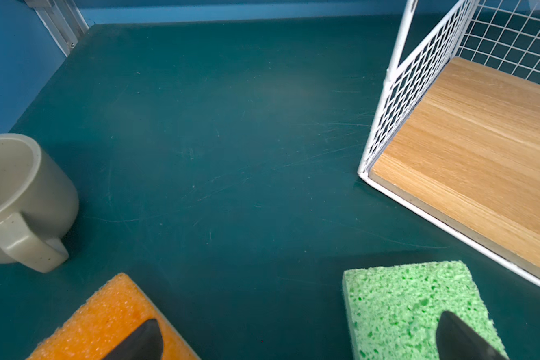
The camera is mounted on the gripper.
Prompt: Would moving the orange sponge at (119,308) rightward in the camera view bring it horizontally closer to the green sponge at (398,299)?
A: yes
B: no
Response: A

Prompt: Compared with panning left, does panning the camera right carry more or less chance of the green sponge at (398,299) blocking the middle of the view?
A: less
B: more
Response: B

Prompt: Camera's-eye view: which sideways move, left or right, would risk hitting the orange sponge at (119,308)?
A: left
B: right
Response: A

